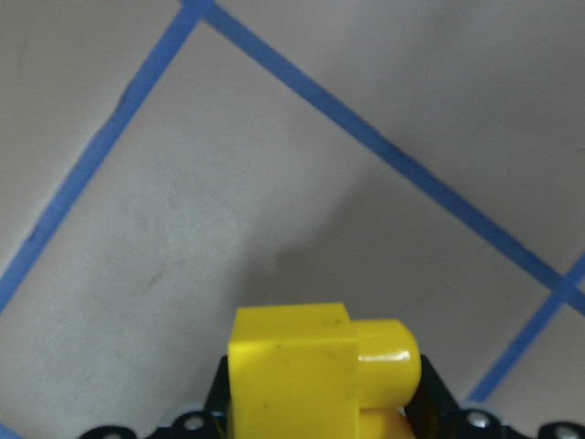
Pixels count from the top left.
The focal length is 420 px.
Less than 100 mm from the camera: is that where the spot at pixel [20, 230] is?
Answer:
No
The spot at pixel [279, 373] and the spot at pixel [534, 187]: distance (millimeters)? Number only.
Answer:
175
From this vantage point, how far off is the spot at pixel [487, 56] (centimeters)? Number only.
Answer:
21.1
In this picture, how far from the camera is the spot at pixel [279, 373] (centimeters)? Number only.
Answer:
12.0
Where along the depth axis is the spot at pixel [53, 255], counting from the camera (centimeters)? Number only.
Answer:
21.2
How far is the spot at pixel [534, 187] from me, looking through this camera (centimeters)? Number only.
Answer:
22.0
